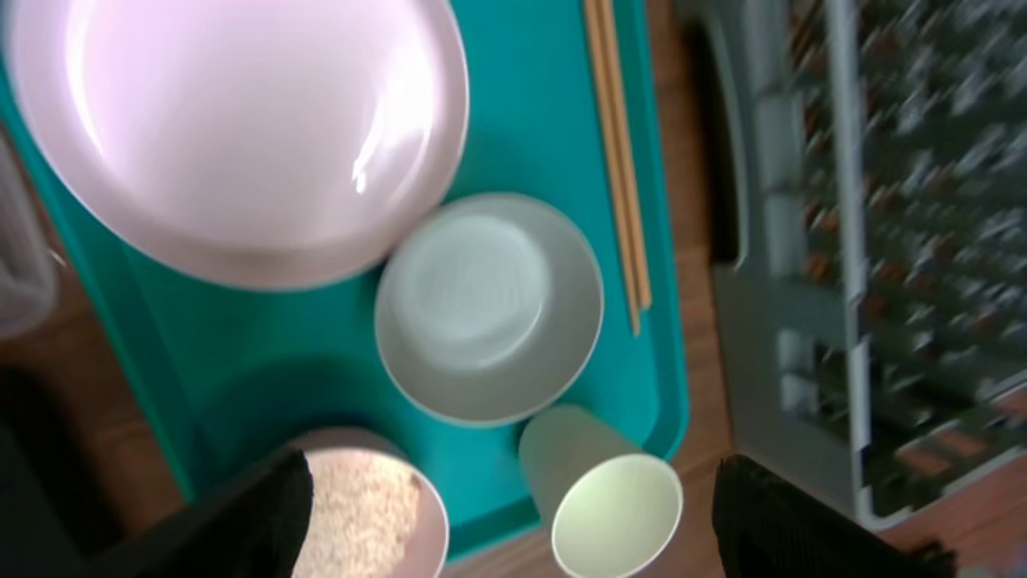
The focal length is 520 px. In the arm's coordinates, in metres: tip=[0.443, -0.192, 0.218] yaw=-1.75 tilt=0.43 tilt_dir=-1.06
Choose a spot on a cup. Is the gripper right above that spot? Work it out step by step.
Cup: at (607, 495)
Spot straight below the gripper: (393, 293)
Gap right in the image: about 0.109 m
Gap up in the image: about -0.114 m
Image right, in the arm's axes = (cos(yaw), sin(yaw)) = (cos(-1.75), sin(-1.75)) = (-0.178, -0.984)
Image up, in the arm's axes = (-sin(yaw), cos(yaw)) = (0.984, -0.178)
Move = gap right * image right + gap up * image up = 0.109 * (-0.178, -0.984) + (-0.114) * (0.984, -0.178) = (-0.132, -0.087) m
Goal = tip + move = (0.443, -0.192) + (-0.132, -0.087) = (0.311, -0.279) m
Distance to move = sqrt((-0.132)^2 + (-0.087)^2) = 0.158 m
Lined up (within 0.02 m)? 0.158 >= 0.02, so no
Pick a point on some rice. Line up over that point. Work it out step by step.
Rice: at (365, 482)
Spot straight below the gripper: (393, 293)
Gap right in the image: about -0.017 m
Gap up in the image: about -0.115 m
Image right, in the arm's axes = (cos(yaw), sin(yaw)) = (cos(-1.75), sin(-1.75)) = (-0.178, -0.984)
Image up, in the arm's axes = (-sin(yaw), cos(yaw)) = (0.984, -0.178)
Move = gap right * image right + gap up * image up = -0.017 * (-0.178, -0.984) + (-0.115) * (0.984, -0.178) = (-0.110, 0.037) m
Goal = tip + move = (0.443, -0.192) + (-0.110, 0.037) = (0.333, -0.155) m
Distance to move = sqrt((-0.110)^2 + 0.037^2) = 0.116 m
Already lined up (within 0.02 m)? 0.116 >= 0.02, so no
